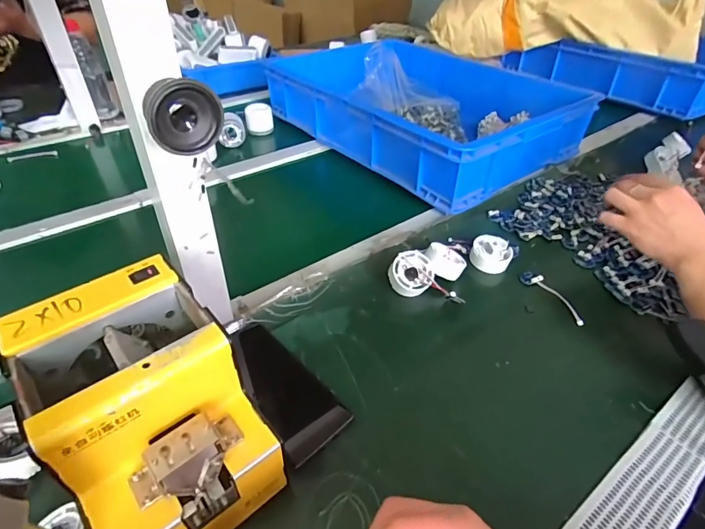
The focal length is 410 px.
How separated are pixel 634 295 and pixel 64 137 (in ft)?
3.544

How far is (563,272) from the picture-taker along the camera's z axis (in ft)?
1.918

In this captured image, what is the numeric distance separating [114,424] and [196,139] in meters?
0.205

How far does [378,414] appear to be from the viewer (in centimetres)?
40.8

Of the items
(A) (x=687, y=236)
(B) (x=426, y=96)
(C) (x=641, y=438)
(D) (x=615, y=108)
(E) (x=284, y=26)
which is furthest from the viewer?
(E) (x=284, y=26)

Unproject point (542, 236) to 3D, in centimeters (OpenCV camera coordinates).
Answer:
(29.5, -4.4, 64.1)

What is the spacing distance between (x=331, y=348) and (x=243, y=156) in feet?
1.971

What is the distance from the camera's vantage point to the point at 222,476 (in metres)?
0.290

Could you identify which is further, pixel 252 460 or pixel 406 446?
pixel 406 446

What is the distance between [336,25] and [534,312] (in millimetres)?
2234

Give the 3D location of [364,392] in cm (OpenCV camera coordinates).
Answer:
(1.3, 13.2, 42.7)

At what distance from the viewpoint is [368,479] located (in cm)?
36.2

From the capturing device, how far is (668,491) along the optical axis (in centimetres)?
36.1

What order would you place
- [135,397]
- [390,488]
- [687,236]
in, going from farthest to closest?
1. [687,236]
2. [390,488]
3. [135,397]

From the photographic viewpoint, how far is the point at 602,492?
0.356 metres

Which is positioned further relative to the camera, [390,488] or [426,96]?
[426,96]

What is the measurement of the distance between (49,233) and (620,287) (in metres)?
0.835

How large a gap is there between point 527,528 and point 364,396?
6.91 inches

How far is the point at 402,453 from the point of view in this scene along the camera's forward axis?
38.1 cm

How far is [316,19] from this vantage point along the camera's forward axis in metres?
2.317

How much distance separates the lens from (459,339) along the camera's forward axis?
0.492 metres

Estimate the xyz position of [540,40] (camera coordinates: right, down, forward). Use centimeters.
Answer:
(51.7, -61.6, 113.4)

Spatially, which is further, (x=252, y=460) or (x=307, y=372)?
(x=307, y=372)
